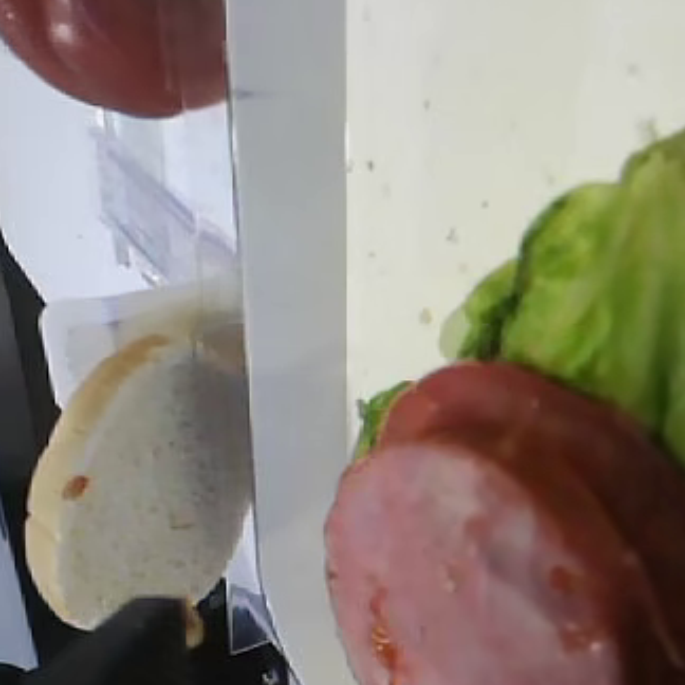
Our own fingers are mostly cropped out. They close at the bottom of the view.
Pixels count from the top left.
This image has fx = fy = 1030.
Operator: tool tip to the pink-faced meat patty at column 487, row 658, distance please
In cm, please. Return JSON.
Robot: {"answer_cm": 2.0}
